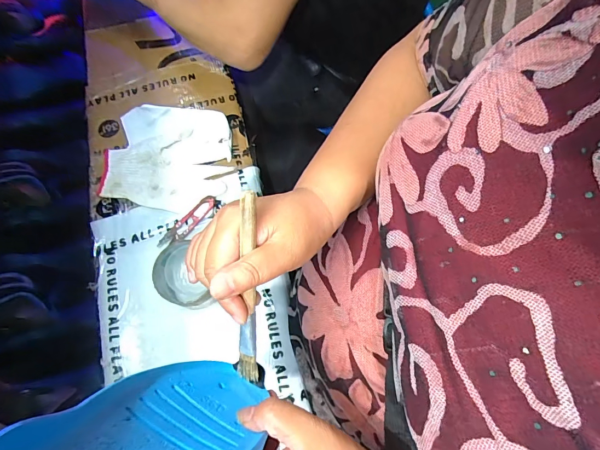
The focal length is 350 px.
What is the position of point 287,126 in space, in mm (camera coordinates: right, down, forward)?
(-27, -219, 777)

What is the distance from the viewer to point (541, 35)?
0.17 meters

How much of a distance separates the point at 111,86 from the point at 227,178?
27.5 centimetres

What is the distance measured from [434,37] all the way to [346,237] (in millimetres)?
186

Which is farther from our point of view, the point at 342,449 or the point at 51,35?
the point at 51,35

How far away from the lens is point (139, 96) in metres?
0.60

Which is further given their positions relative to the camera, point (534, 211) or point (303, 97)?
point (303, 97)

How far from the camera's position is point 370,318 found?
288 mm

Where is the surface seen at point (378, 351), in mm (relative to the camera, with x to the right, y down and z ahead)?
(63, 102, 284)

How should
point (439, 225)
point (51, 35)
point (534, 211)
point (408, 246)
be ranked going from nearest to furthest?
point (534, 211) < point (439, 225) < point (408, 246) < point (51, 35)

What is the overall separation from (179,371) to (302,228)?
0.460 ft

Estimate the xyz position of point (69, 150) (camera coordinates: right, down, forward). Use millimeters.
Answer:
(-413, -134, 628)

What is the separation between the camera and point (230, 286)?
0.733ft

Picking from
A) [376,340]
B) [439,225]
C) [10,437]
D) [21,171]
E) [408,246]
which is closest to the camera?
[10,437]

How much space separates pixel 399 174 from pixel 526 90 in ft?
0.28

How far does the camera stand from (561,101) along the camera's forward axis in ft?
0.55

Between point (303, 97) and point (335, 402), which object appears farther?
point (303, 97)

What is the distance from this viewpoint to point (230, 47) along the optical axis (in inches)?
19.42

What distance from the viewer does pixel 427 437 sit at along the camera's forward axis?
0.19m

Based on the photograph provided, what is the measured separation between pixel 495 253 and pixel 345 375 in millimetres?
184

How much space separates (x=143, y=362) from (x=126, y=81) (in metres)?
0.47

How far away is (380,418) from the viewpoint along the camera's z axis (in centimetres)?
29.2

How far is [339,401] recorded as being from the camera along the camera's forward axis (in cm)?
32.7
